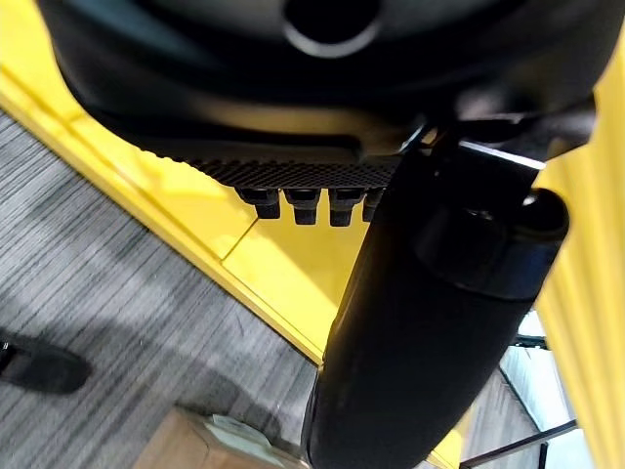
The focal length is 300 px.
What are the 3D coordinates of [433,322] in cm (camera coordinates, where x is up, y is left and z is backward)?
(-1.5, -2.2, -6.2)

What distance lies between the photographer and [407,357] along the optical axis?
0.07 metres

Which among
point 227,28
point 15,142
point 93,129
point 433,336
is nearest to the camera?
point 227,28

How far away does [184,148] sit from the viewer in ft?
0.20

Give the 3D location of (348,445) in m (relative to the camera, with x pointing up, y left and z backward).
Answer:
(-0.052, -0.006, -0.081)

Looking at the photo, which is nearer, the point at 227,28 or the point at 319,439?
the point at 227,28

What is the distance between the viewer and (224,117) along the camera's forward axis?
0.05 metres

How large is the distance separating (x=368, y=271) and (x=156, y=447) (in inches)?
22.51

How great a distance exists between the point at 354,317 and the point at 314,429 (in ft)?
0.13

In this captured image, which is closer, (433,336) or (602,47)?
(602,47)

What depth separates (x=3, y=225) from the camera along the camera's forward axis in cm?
39.0

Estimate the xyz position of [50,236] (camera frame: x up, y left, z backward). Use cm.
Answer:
(2.1, 39.2, -41.9)

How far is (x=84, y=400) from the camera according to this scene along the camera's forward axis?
438 mm

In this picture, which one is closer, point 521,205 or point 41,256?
point 521,205

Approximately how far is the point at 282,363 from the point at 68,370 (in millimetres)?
351

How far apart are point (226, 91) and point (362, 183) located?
0.159ft

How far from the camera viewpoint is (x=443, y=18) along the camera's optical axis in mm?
39

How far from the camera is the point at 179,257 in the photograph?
20.32 inches

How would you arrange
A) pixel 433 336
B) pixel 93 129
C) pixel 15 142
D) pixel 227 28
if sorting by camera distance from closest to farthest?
pixel 227 28 → pixel 433 336 → pixel 93 129 → pixel 15 142

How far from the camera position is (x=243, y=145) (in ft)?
0.20

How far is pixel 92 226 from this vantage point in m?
0.45

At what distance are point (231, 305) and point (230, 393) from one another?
0.539 ft

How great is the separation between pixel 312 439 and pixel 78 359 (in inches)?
19.89
